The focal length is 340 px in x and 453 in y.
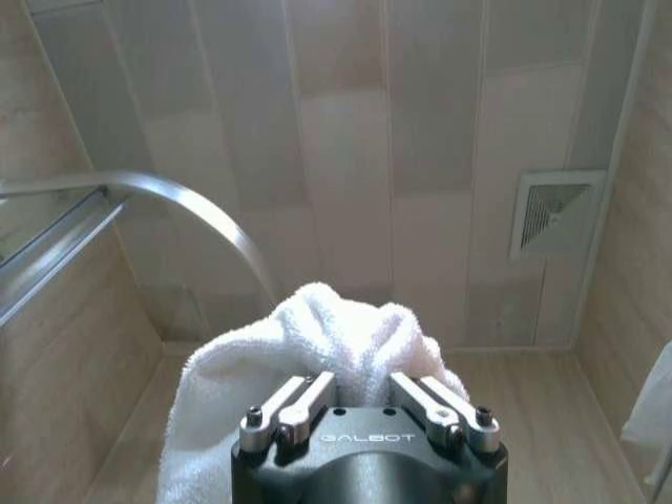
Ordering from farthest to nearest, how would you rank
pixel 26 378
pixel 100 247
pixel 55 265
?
pixel 100 247 → pixel 26 378 → pixel 55 265

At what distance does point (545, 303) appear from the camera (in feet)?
4.80

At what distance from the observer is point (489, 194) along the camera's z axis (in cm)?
129.7

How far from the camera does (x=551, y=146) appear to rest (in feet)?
3.94

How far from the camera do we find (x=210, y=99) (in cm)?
126.6

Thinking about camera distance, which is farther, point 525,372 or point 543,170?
point 525,372

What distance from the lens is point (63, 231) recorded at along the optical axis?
86.7 cm

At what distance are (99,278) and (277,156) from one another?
86.7 cm

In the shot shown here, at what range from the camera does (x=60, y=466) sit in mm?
1241

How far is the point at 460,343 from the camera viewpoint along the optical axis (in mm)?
1602

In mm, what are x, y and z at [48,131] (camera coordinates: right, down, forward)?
(-1104, -356, 1295)

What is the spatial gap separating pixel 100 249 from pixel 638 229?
6.642 ft

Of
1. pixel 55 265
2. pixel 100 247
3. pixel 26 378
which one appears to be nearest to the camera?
pixel 55 265

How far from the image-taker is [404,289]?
4.964 ft

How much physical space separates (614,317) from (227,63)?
5.148 ft

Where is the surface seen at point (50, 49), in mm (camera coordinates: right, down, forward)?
(-1054, -567, 1250)

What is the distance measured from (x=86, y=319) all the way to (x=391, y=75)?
1.39m

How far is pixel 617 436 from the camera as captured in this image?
124.0cm

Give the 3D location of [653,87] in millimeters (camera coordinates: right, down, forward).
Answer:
(945, -380, 1028)

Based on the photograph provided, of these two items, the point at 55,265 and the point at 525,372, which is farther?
the point at 525,372

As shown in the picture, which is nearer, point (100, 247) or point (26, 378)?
point (26, 378)

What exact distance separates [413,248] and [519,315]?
0.54 m

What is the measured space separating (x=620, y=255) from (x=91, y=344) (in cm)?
203.8
